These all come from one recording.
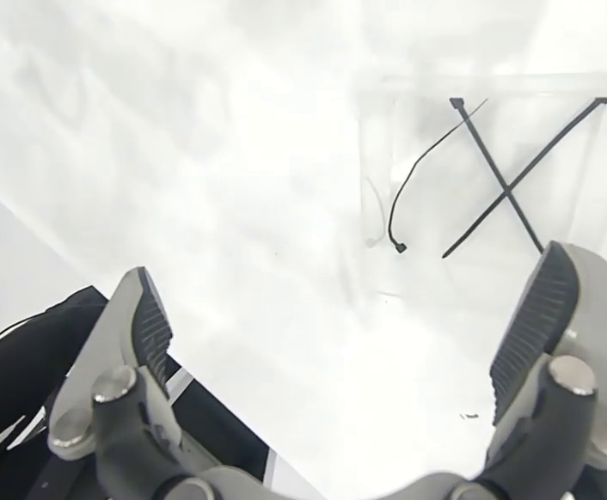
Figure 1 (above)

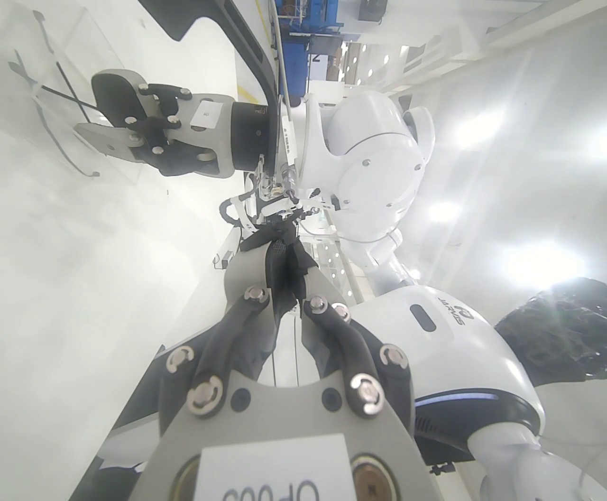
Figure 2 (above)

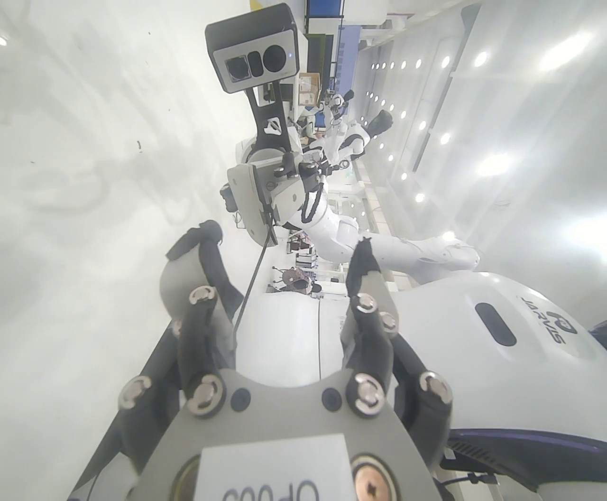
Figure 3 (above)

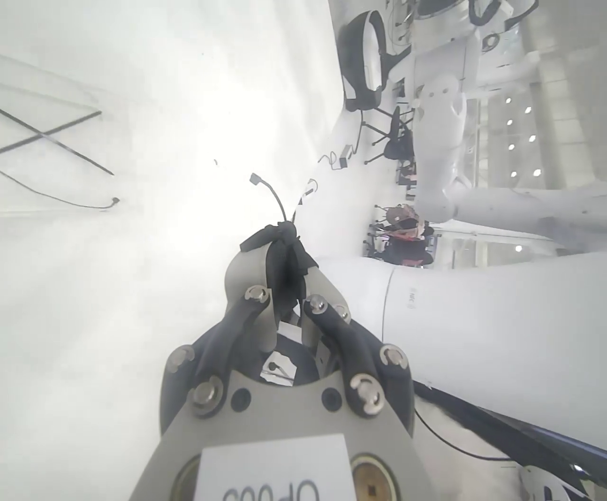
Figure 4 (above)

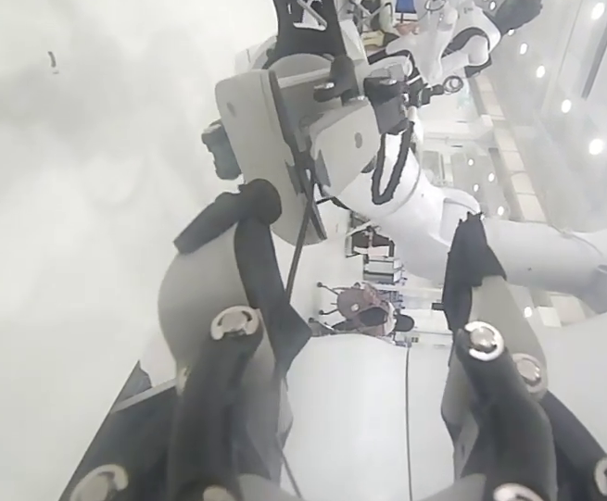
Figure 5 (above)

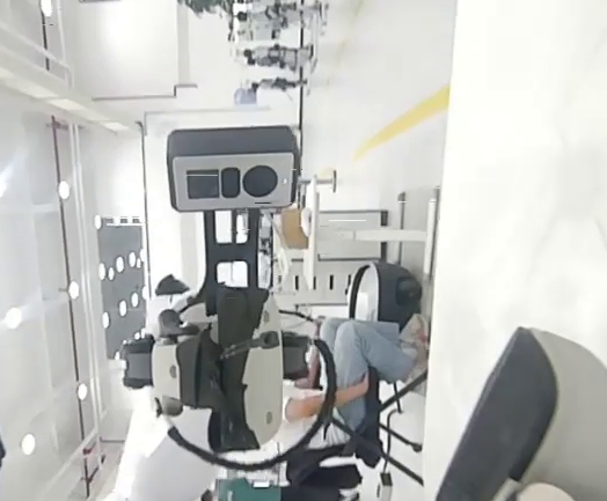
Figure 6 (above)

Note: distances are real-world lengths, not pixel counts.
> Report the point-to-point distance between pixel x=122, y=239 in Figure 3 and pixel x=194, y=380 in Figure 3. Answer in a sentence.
The actual distance between pixel x=122, y=239 in Figure 3 and pixel x=194, y=380 in Figure 3 is close to 21.6 centimeters.
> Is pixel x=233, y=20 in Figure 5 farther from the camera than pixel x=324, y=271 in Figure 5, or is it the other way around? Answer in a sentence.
Of pixel x=233, y=20 in Figure 5 and pixel x=324, y=271 in Figure 5, the one sitting further away is pixel x=324, y=271 in Figure 5.
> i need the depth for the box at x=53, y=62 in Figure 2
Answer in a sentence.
The box at x=53, y=62 in Figure 2 sits 17.4 centimeters from the camera.
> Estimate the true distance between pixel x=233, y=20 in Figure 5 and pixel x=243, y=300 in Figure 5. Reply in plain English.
Straight-line distance, pixel x=233, y=20 in Figure 5 to pixel x=243, y=300 in Figure 5: 47.0 centimeters.
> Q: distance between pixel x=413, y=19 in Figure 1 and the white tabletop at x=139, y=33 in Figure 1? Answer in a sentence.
A straight line from pixel x=413, y=19 in Figure 1 to the white tabletop at x=139, y=33 in Figure 1 would be 15.2 centimeters long.
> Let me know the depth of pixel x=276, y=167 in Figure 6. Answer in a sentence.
Pixel x=276, y=167 in Figure 6 has a depth from the camera of 25.9 centimeters.
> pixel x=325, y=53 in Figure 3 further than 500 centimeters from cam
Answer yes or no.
No
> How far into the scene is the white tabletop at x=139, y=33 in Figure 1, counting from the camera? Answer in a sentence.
The camera sees the white tabletop at x=139, y=33 in Figure 1 at a depth of 21.9 centimeters.
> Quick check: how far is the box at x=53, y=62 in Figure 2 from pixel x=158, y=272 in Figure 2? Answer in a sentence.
The distance of the box at x=53, y=62 in Figure 2 from pixel x=158, y=272 in Figure 2 is about 24.1 centimeters.
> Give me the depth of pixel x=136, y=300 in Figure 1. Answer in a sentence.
From where the picture was taken, pixel x=136, y=300 in Figure 1 is about 11.0 centimeters away.
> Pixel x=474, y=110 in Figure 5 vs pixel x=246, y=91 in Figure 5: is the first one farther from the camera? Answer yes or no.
Yes
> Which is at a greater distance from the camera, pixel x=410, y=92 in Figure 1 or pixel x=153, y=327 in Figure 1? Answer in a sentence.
Looking at pixel x=410, y=92 in Figure 1 and pixel x=153, y=327 in Figure 1, the one further back is pixel x=410, y=92 in Figure 1.
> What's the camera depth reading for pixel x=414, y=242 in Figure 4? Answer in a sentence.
The camera is separated from pixel x=414, y=242 in Figure 4 by 355.3 centimeters.
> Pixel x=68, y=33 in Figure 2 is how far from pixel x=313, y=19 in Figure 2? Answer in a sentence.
Measured point to point, pixel x=313, y=19 in Figure 2 and pixel x=68, y=33 in Figure 2 are 571.5 centimeters apart.
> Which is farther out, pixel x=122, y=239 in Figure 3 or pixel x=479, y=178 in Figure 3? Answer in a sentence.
Between pixel x=122, y=239 in Figure 3 and pixel x=479, y=178 in Figure 3, the object deeper in the scene is pixel x=479, y=178 in Figure 3.
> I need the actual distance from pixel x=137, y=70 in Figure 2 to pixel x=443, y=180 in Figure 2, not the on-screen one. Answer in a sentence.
Pixel x=137, y=70 in Figure 2 and pixel x=443, y=180 in Figure 2 are 569.1 centimeters apart.
